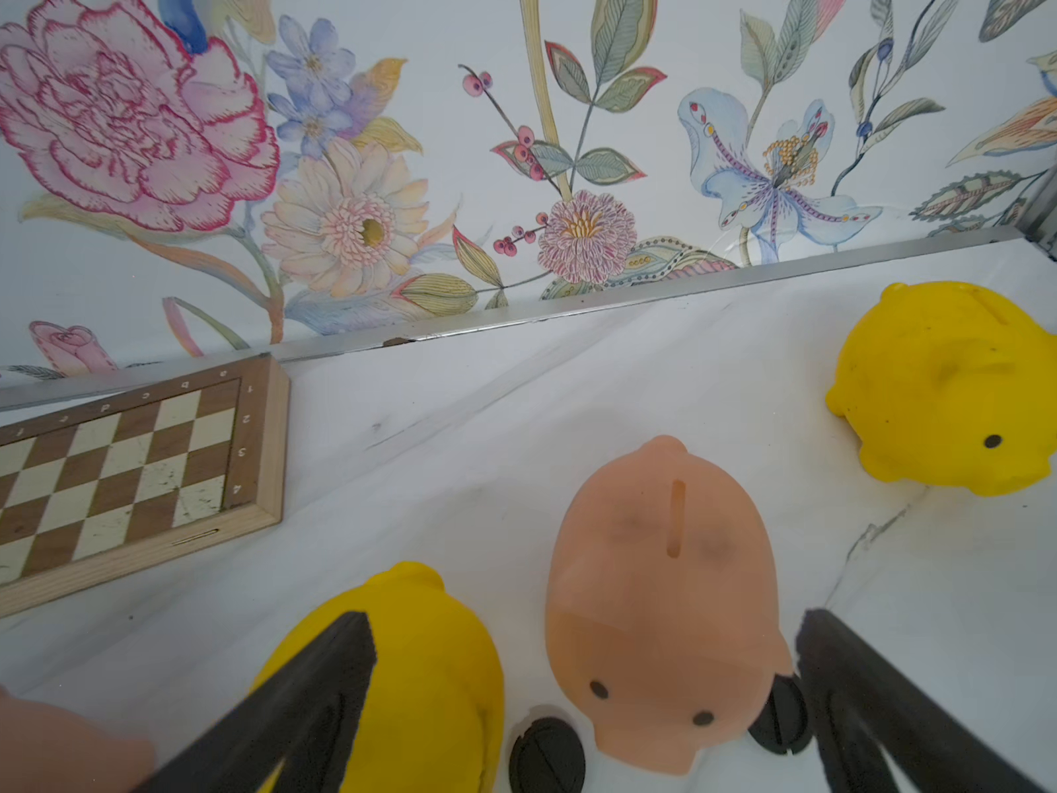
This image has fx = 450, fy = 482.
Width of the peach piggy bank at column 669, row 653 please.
Probably around 3.7 inches.
